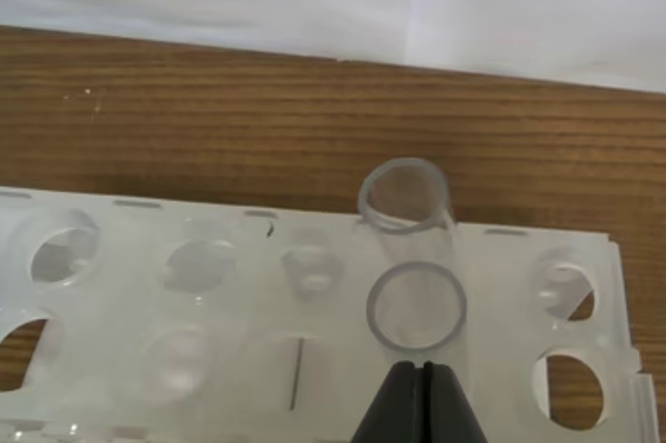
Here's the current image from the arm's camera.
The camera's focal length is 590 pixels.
Is the rack at 65,339 to your left, gripper-wise?
=> Yes
What's the range from the camera to the rack at 65,339? No need to be exact.
=> 5 inches
